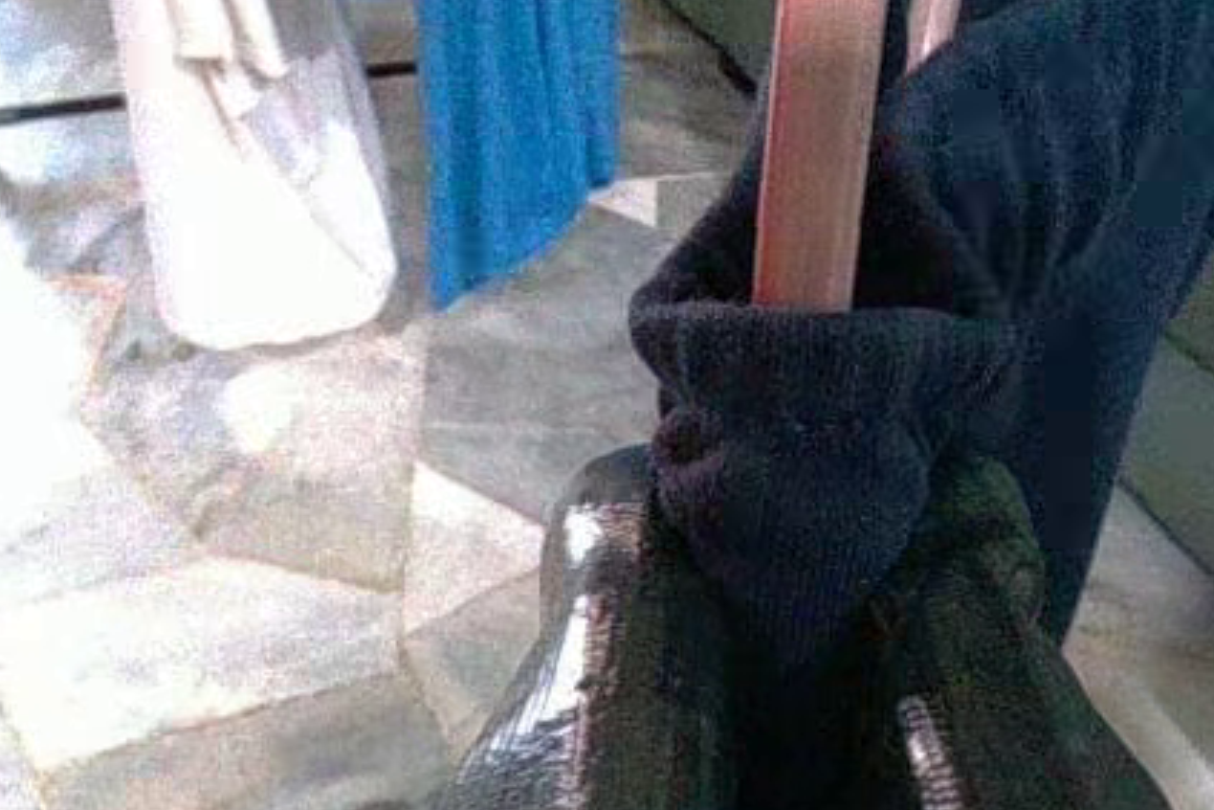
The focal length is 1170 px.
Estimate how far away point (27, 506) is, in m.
0.970
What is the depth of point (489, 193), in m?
1.111
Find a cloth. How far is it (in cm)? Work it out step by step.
Pixel: (259, 156)
Opposite edges: (120, 66), (344, 31)
Size in the image = √((344 − 120)² + (66 − 31)²) = 227 px
Real size ≈ 18.0 cm
Distance = focal length × real size ÷ size in the image = 1170 × 18.0 ÷ 227 = 92.8 cm
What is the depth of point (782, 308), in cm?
6.6
